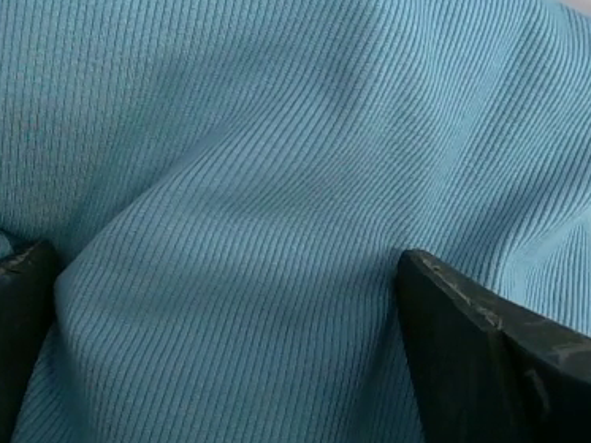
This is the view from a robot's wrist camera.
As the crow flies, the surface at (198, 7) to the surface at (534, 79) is 8.0 centimeters.
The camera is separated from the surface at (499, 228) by 14.6 centimeters.
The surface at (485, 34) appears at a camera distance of 14.3 centimeters.
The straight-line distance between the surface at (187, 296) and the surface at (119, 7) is 5.6 centimeters.
